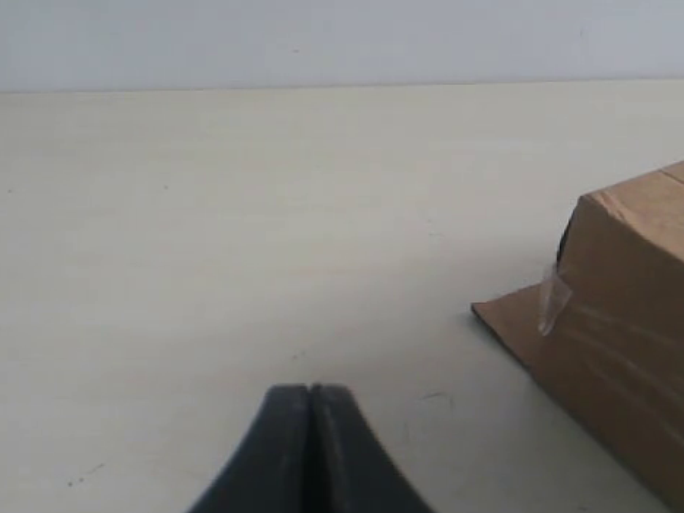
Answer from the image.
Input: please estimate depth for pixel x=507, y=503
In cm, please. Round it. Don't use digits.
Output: Thirty-one centimetres.
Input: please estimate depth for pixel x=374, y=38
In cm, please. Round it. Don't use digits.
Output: Sixty-four centimetres.
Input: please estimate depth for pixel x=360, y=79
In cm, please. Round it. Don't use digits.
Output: Sixty-six centimetres.
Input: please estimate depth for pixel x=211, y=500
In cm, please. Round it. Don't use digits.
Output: Eight centimetres.
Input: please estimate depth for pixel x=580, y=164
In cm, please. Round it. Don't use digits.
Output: Fifty-four centimetres.
